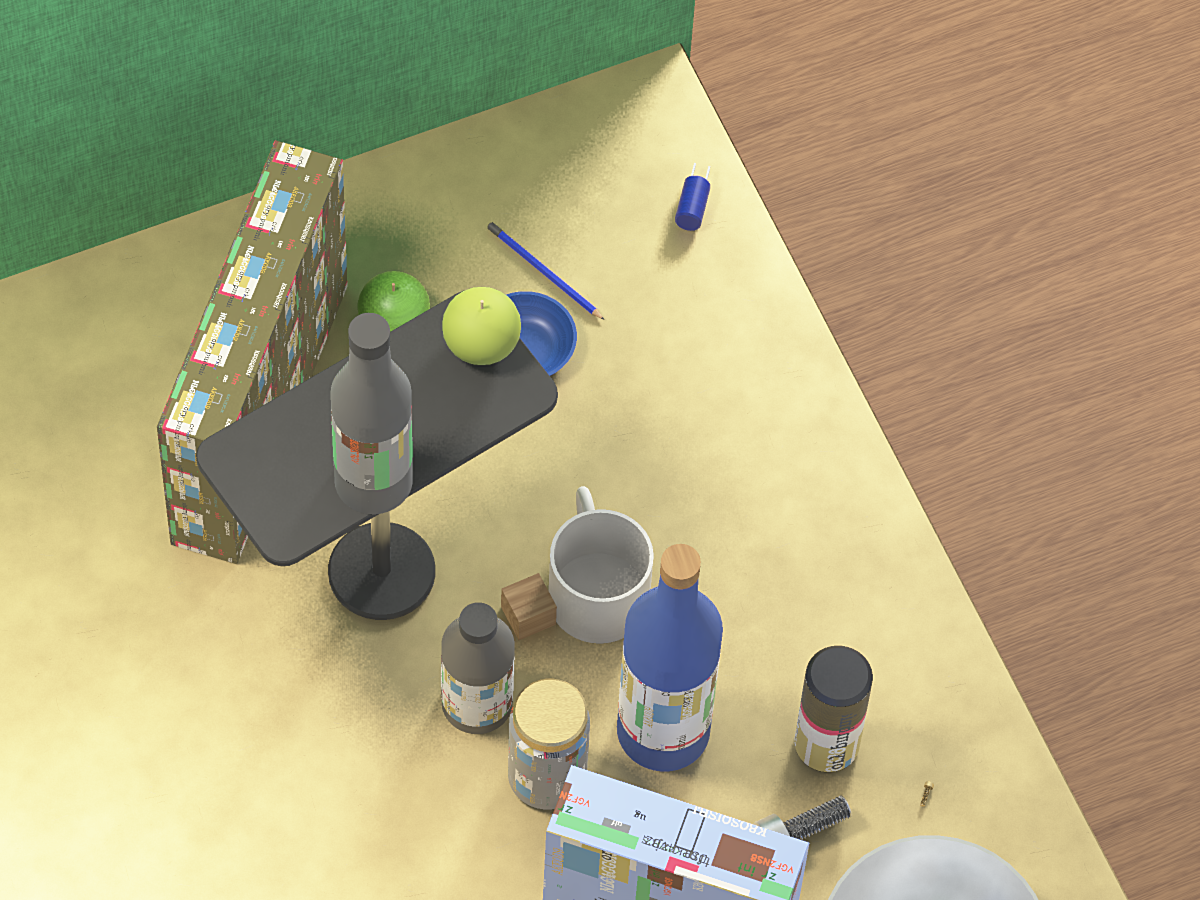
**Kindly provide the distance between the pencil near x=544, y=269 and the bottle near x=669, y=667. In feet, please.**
1.7 feet

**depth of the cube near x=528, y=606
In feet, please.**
12.0 feet

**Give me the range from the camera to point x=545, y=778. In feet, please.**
11.7 feet

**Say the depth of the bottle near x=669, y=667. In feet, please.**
11.4 feet

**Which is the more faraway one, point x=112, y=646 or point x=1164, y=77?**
point x=1164, y=77

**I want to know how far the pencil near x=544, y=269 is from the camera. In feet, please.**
12.6 feet

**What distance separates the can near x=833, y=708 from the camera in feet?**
11.6 feet

